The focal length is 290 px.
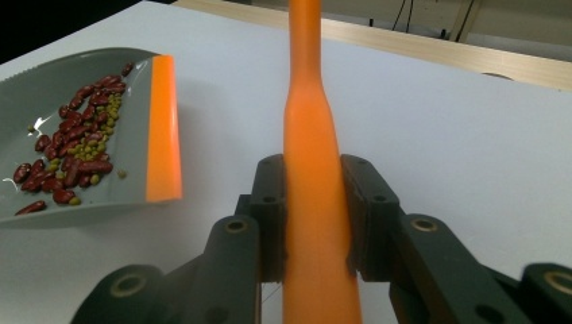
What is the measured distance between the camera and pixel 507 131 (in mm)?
238

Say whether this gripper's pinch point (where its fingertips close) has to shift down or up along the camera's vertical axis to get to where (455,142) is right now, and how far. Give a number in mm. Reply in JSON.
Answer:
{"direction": "up", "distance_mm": 22}

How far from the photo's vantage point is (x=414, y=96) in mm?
276

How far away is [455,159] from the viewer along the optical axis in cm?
22.2

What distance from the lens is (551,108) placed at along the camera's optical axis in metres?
0.25

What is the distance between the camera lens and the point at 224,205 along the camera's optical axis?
207mm

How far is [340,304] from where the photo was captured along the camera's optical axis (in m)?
0.07

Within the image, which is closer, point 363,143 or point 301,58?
point 301,58

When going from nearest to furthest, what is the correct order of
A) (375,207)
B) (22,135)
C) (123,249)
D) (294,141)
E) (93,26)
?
(375,207) → (294,141) → (123,249) → (22,135) → (93,26)

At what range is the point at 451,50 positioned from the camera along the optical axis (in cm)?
36.7

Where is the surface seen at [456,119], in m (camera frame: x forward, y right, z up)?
(0.251, 0.147, 0.036)

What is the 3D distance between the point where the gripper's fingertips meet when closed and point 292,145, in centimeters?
1.7

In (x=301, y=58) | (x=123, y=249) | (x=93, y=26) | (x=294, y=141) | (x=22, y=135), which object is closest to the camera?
(x=294, y=141)

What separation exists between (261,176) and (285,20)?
41.7 cm

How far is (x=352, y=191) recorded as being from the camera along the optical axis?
8.8cm

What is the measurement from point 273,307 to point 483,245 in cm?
13.1

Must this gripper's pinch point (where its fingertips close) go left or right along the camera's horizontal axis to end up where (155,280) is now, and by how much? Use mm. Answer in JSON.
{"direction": "left", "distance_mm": 35}

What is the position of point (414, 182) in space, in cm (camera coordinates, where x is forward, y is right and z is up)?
(21.0, 9.3, -1.6)

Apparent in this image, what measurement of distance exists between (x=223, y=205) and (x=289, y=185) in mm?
118

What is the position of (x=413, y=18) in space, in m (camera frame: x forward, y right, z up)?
(1.259, 0.553, 0.618)

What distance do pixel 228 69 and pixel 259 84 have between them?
2.01 inches

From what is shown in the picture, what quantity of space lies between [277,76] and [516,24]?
4.231 ft

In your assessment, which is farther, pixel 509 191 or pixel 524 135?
pixel 524 135

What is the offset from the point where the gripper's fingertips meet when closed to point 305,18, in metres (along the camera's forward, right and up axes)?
(0.044, 0.002, 0.083)

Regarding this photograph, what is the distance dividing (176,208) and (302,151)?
132 millimetres

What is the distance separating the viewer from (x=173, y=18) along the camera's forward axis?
444mm

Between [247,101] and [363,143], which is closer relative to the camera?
[363,143]
